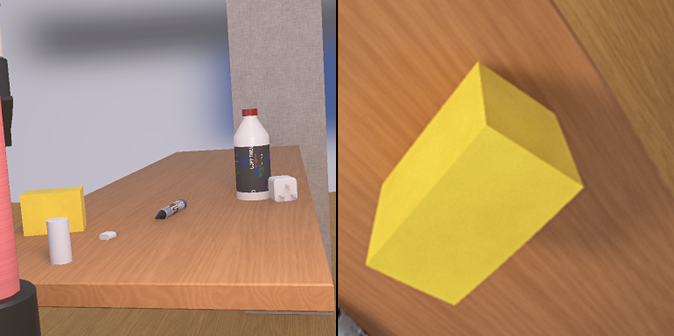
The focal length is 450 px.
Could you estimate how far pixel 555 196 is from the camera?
19.6 cm

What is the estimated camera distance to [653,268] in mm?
333

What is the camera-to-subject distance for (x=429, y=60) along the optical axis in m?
0.223

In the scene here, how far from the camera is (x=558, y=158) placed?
0.199 m

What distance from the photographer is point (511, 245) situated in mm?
210

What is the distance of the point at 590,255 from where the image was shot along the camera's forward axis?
31.6 centimetres
